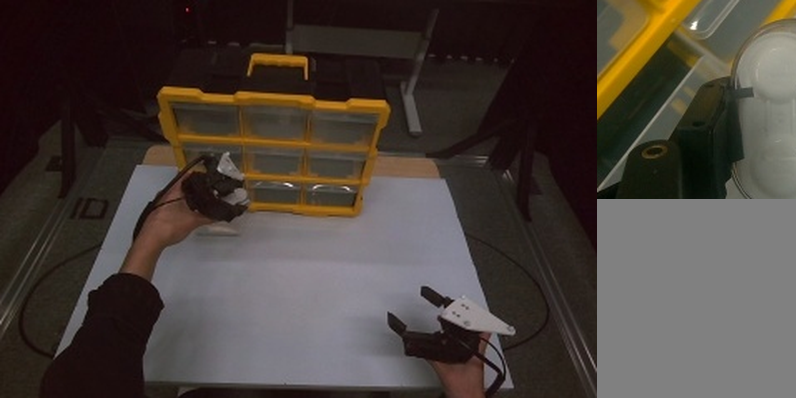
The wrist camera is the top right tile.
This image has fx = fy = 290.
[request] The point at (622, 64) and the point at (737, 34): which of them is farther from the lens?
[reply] point at (737, 34)
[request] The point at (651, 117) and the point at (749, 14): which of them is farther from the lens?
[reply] point at (651, 117)
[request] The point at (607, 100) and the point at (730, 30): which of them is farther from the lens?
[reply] point at (730, 30)
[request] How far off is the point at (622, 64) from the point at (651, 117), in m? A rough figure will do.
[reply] 0.11
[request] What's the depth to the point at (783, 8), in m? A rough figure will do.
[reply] 0.23
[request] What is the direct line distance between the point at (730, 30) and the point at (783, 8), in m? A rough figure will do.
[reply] 0.06
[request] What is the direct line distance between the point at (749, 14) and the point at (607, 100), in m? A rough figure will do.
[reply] 0.12
